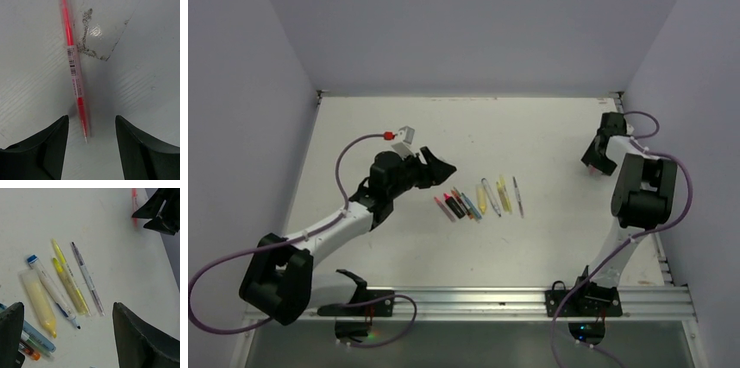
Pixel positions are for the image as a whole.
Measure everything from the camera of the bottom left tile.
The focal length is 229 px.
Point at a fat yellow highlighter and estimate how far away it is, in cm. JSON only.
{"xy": [39, 305], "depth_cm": 31.8}
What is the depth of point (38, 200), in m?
0.379
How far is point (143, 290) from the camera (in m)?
0.554
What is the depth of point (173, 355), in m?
0.069
